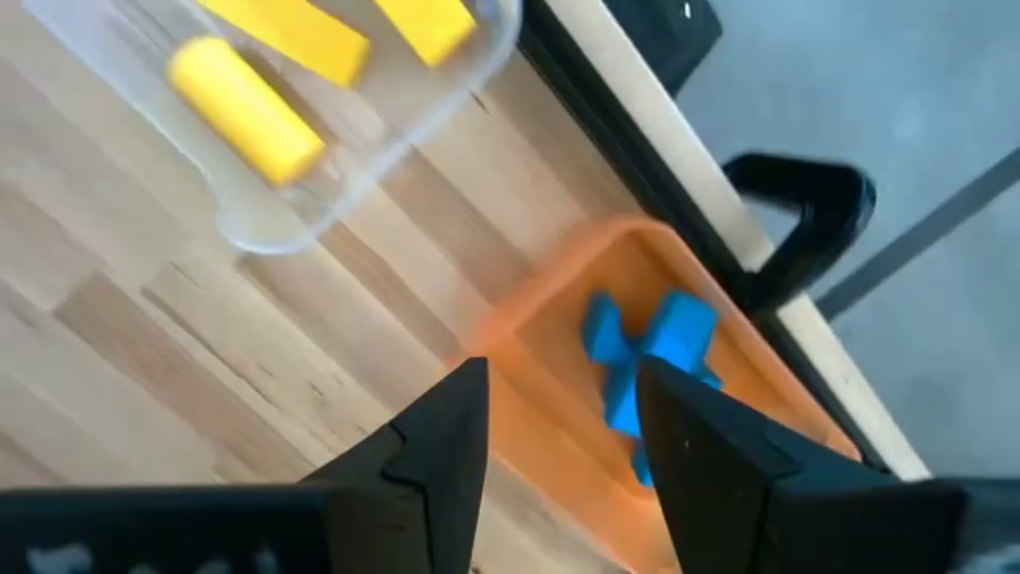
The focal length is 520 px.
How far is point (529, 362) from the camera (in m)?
0.303
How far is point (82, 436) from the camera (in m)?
0.294
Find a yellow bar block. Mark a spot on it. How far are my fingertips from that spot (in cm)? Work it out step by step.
Where the fingertips would meet: pixel (568, 376), depth: about 10.9 cm
Yellow bar block: pixel (214, 78), depth: about 21.7 cm
Ahead = object depth - fingertip depth = 21.7 - 10.9 = 10.8 cm
Right of the fingertips: about -14.0 cm
Down from the fingertips: about -10.7 cm
Straight-line distance = sqrt(ahead^2 + right^2 + down^2) = sqrt(10.8^2 + (-14.0)^2 + (-10.7)^2) = 20.7 cm
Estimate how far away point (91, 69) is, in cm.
24.1
